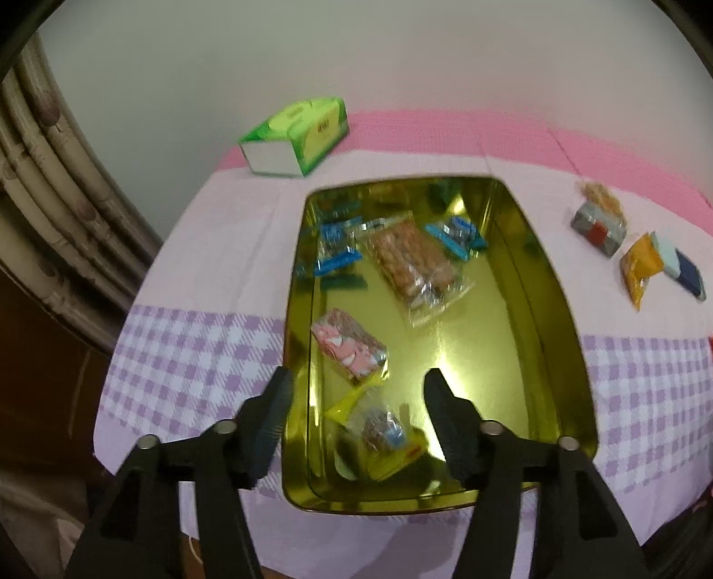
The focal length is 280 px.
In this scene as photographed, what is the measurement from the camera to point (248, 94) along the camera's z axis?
0.393m

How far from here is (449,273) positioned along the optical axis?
200 mm

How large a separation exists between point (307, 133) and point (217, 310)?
0.230m

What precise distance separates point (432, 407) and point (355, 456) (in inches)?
3.63

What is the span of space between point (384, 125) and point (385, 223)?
0.244 metres

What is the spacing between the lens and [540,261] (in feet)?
0.552

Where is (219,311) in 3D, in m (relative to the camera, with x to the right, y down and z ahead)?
(-0.126, 0.019, 0.235)

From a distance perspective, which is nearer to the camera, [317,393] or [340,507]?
[340,507]

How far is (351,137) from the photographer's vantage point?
14.67 inches

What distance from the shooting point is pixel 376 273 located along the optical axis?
0.755 ft

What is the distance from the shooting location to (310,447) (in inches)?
6.24

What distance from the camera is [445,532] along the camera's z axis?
4.68 inches

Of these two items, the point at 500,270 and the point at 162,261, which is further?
the point at 162,261

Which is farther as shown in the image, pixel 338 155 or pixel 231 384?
pixel 338 155

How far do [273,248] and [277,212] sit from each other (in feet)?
0.186

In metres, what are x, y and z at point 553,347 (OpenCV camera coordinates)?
(0.137, 0.039, 0.156)

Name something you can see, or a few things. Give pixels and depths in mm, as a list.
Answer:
- gold tin (556, 320): 152 mm
- yellow-edged snack packet (379, 430): 145 mm

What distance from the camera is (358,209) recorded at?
246mm
